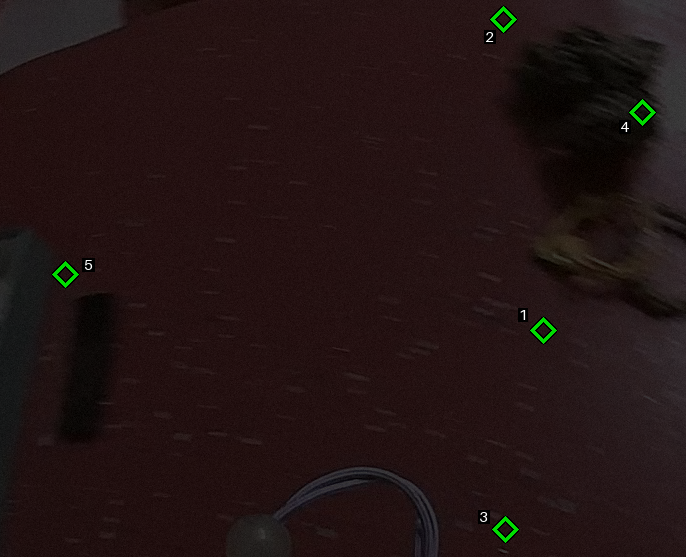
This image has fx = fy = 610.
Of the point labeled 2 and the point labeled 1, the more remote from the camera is the point labeled 2.
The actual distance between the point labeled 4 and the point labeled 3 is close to 20.4 cm.
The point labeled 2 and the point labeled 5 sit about 32.8 cm from each other.
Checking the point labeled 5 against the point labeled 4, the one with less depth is the point labeled 4.
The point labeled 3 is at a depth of 22.2 cm.
